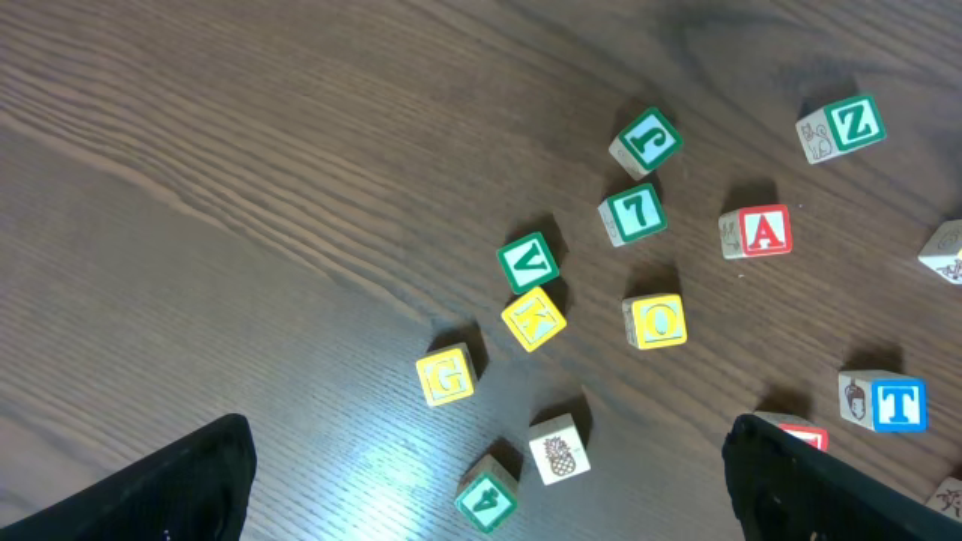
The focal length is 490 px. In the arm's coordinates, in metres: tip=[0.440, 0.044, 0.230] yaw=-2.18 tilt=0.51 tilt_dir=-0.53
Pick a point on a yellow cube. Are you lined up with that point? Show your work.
Yellow cube: at (535, 322)
Spot straight below the gripper: (496, 338)
Offset right in the image ≈ 0.024 m
Offset up in the image ≈ 0.013 m
Image right, in the arm's axes = (cos(yaw), sin(yaw)) = (cos(-2.18), sin(-2.18)) = (-0.572, -0.820)
Image up, in the arm's axes = (-sin(yaw), cos(yaw)) = (0.820, -0.572)
Move = offset right * image right + offset up * image up = 0.024 * (-0.572, -0.820) + 0.013 * (0.820, -0.572) = (-0.003, -0.027) m
Goal = tip + move = (0.440, 0.044) + (-0.003, -0.027) = (0.437, 0.017) m
Length of the move = sqrt((-0.003)^2 + (-0.027)^2) = 0.027 m
Lined up (within 0.02 m)? 0.027 >= 0.02, so no
